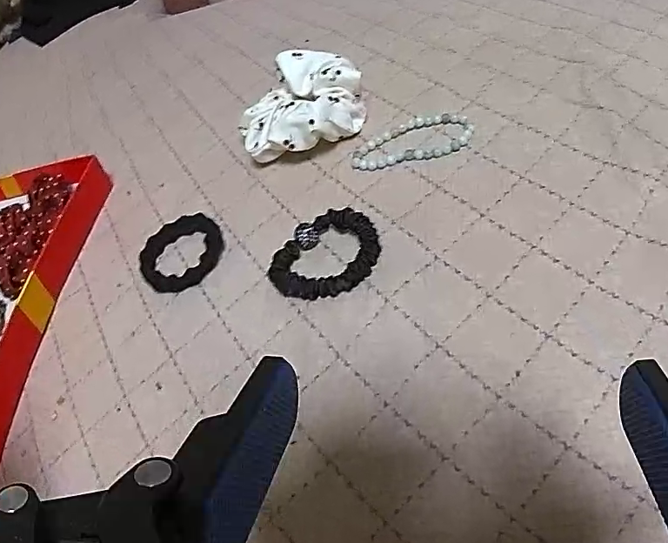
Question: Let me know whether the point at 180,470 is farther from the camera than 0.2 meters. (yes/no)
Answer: No

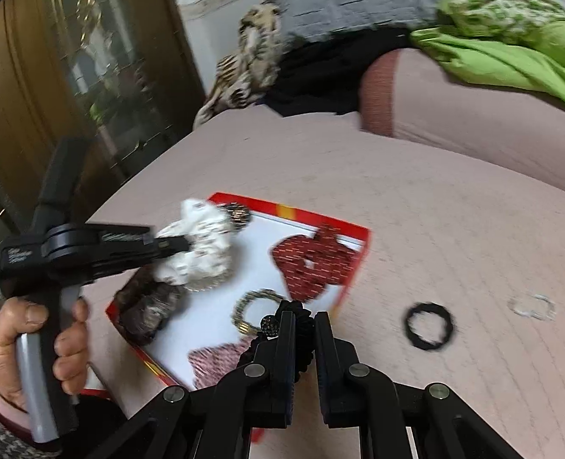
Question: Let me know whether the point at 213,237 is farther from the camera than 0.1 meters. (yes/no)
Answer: Yes

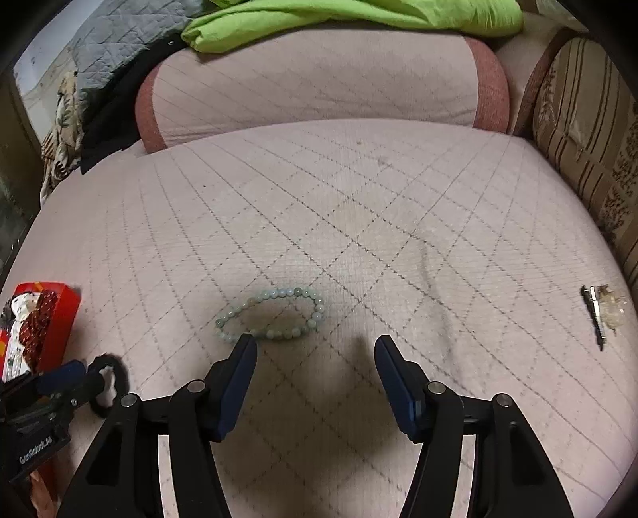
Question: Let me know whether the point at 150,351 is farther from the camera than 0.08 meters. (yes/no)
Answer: Yes

